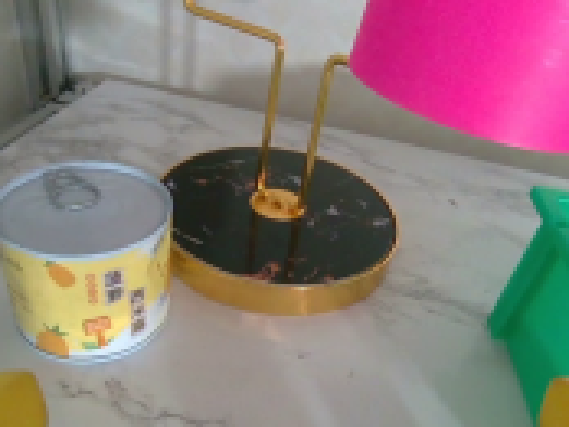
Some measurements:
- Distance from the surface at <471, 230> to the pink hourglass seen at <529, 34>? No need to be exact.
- 26 cm
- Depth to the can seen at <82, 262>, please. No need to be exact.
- 19 cm
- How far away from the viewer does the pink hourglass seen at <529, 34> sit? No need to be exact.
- 12 cm
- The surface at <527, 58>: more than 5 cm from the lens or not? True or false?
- True
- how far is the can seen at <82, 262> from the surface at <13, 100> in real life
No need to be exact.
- 35 cm
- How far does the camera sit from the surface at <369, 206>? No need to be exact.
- 33 cm
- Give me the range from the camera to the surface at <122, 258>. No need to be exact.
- 20 cm
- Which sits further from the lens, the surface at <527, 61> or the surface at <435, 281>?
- The surface at <435, 281>
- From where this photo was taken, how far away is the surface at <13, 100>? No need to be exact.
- 47 cm
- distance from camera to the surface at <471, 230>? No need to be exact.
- 36 cm
